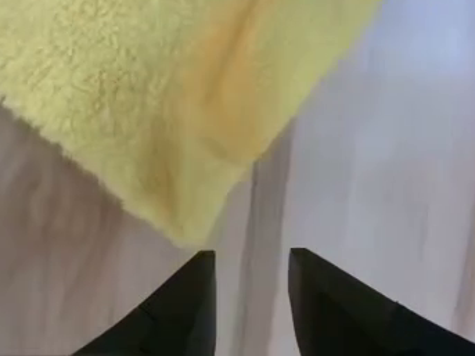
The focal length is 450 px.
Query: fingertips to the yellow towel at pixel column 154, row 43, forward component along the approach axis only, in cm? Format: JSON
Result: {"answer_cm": 4.2}
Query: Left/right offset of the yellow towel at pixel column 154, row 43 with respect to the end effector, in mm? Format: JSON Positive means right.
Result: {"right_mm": -26}
